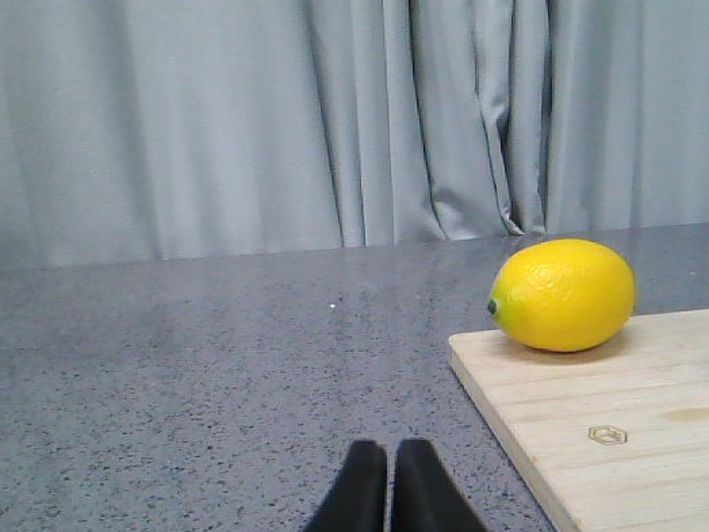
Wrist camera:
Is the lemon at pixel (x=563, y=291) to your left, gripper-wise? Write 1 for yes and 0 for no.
0
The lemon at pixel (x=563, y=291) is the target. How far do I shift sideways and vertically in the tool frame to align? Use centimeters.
Go 9.6 centimeters right and 5.0 centimeters down.
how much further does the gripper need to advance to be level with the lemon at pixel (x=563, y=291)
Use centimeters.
23.7 centimeters along the approach axis.
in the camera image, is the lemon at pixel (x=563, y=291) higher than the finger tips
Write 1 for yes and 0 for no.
1.
